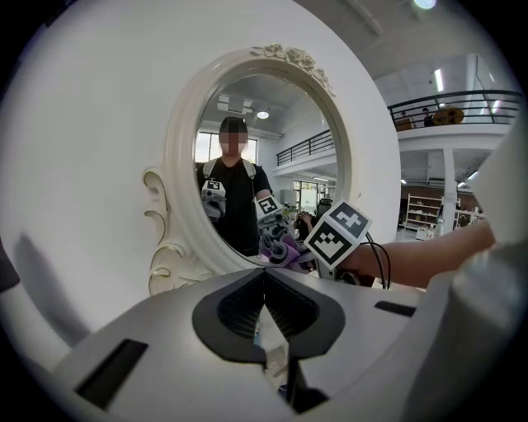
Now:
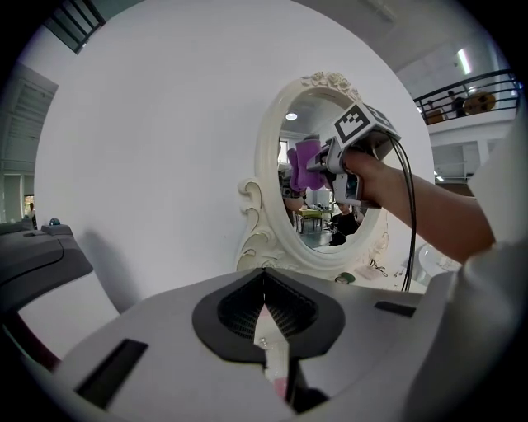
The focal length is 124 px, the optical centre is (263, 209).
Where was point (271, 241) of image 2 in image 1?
[187, 257]
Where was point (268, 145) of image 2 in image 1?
[181, 124]
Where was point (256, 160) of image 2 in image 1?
[163, 142]
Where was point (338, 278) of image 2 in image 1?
hidden
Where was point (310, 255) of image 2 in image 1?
hidden
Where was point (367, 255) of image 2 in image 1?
hidden
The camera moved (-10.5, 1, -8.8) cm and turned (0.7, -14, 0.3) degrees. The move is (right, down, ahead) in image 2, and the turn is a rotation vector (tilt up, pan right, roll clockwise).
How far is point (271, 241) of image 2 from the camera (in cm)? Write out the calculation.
In image 1: (187, 257)
Lens distortion: too large to triangulate
Depth: about 31.1 cm
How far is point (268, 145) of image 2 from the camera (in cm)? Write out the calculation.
In image 1: (181, 124)
Lens distortion: too large to triangulate
Depth: about 28.0 cm
